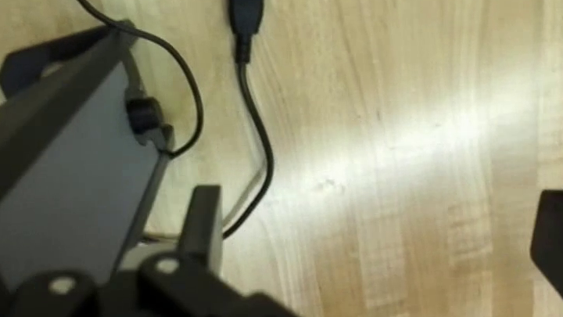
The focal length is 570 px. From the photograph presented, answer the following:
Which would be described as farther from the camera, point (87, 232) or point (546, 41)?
point (546, 41)

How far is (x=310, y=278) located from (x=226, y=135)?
0.337ft

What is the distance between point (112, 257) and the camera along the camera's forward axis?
0.597ft

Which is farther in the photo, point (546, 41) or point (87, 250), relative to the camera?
point (546, 41)

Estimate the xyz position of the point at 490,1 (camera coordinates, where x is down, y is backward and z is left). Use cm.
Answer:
(-7.8, -28.4, -10.4)

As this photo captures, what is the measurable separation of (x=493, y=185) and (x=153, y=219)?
191mm

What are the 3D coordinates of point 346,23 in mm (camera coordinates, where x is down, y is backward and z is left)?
(-66, -279, -32)

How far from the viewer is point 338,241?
33.0 cm

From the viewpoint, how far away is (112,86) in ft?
0.71

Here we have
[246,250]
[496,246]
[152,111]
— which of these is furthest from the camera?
[496,246]

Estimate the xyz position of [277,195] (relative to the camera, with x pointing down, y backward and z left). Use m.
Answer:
(0.020, -0.313, 0.002)

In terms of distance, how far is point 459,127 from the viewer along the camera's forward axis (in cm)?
31.1

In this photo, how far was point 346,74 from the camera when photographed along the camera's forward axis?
0.29m

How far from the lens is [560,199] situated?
14.9cm

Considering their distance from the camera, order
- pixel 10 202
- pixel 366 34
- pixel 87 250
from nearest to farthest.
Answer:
pixel 10 202 < pixel 87 250 < pixel 366 34

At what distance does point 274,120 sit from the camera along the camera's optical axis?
29.5cm

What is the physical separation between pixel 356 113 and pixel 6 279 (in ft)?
0.68

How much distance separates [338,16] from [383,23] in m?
0.02

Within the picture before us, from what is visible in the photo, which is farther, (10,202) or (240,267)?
(240,267)

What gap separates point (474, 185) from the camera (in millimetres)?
327

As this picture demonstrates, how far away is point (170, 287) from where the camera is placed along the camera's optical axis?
10.6cm

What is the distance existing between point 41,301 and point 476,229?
0.940ft

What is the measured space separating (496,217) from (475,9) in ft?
0.41
